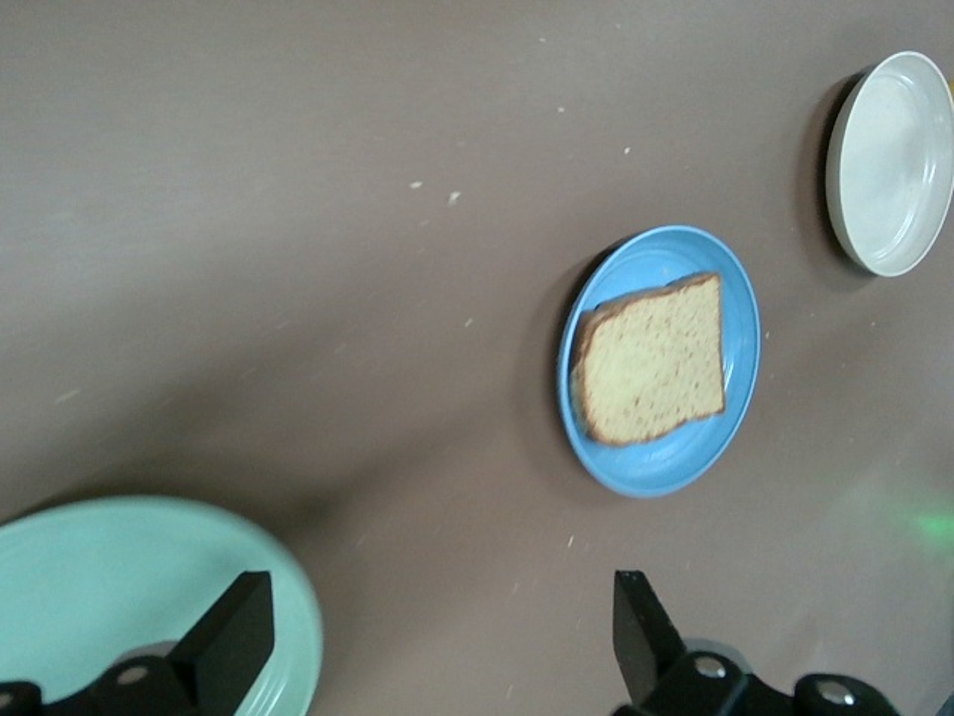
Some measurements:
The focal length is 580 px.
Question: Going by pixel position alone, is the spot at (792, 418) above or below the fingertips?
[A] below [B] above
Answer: [B] above

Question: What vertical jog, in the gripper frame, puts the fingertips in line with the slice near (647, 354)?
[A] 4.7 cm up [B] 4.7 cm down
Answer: [A] 4.7 cm up

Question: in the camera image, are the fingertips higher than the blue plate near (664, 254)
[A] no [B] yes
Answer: [A] no

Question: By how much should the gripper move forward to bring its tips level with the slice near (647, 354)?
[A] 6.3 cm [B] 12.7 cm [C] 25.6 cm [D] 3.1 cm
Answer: [C] 25.6 cm

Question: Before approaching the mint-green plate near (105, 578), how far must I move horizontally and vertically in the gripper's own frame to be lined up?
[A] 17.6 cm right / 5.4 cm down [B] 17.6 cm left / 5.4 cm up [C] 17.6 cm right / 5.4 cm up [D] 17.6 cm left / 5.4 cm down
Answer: [D] 17.6 cm left / 5.4 cm down

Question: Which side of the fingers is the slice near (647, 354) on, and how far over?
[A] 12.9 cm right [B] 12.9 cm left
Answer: [A] 12.9 cm right

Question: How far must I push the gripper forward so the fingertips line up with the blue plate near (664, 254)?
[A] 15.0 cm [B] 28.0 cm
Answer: [B] 28.0 cm

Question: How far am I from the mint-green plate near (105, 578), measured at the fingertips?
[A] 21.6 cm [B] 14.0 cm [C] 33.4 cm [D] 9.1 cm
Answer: [A] 21.6 cm

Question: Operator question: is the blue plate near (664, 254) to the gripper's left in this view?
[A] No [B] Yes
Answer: [A] No

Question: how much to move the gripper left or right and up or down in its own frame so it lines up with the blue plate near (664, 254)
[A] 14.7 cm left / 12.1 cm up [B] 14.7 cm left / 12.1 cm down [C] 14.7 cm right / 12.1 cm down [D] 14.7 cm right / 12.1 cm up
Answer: [D] 14.7 cm right / 12.1 cm up

